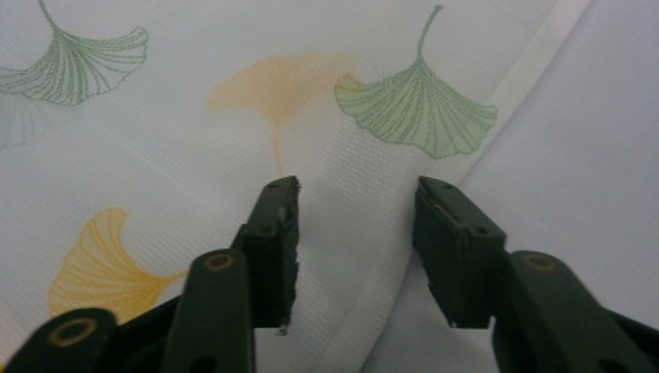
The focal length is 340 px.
Tell me how far into the scene the point at (x=181, y=229) sits, measured from the camera. 118 millimetres
How do the point at (x=334, y=289) and the point at (x=347, y=143) compare, which is closer to the camera? the point at (x=334, y=289)
Quick check: how far is the point at (x=181, y=229) from the point at (x=347, y=143)? 67 millimetres
Which has the larger depth value, the point at (x=498, y=59) or the point at (x=467, y=210)? the point at (x=498, y=59)
